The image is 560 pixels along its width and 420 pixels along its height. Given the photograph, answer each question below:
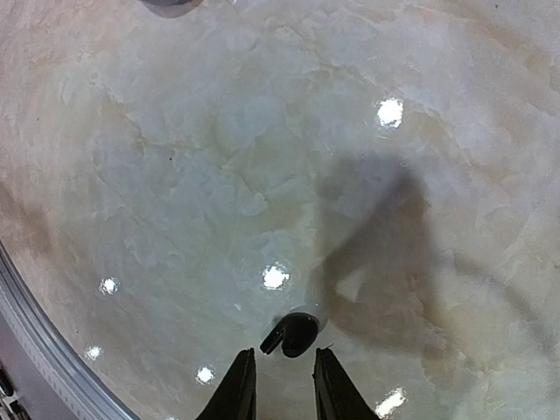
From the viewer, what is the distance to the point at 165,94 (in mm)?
128

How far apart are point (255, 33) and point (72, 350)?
283 mm

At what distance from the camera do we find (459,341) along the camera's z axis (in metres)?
0.101

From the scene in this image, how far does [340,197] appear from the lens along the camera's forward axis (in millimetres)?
109

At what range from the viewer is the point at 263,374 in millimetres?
134

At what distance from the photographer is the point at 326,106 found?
0.346 ft

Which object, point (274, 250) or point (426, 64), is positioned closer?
point (426, 64)

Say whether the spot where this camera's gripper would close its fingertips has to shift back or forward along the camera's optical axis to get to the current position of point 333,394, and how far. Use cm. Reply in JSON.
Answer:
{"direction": "back", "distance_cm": 2.9}

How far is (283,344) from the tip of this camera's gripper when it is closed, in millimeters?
26

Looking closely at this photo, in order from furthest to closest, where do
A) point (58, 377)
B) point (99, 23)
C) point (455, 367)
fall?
point (58, 377)
point (99, 23)
point (455, 367)

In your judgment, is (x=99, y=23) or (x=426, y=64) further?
(x=99, y=23)

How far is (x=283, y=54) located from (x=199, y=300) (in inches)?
4.63

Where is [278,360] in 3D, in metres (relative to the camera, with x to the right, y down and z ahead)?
(-0.001, 0.072, 0.130)

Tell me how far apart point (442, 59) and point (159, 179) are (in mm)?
132

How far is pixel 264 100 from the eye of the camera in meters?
0.113

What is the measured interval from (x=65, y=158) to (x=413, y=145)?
202 mm

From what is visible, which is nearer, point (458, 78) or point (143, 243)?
point (458, 78)

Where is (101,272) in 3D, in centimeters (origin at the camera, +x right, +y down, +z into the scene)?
(-11.4, 4.0, 16.3)

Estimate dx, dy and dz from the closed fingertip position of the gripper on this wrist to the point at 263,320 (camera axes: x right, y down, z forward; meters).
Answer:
(-0.009, -0.002, 0.035)

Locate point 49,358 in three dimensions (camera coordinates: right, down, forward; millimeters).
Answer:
(-255, 164, 230)

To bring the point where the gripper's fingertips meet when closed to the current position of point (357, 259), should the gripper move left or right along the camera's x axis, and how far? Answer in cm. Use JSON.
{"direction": "right", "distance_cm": 2.8}

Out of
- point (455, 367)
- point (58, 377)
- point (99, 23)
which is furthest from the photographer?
point (58, 377)

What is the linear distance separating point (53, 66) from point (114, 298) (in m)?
0.173

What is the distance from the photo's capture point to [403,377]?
0.111 m

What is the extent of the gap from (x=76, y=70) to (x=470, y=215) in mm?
230

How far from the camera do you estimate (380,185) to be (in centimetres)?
10.4

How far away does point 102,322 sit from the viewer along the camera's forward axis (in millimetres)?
173
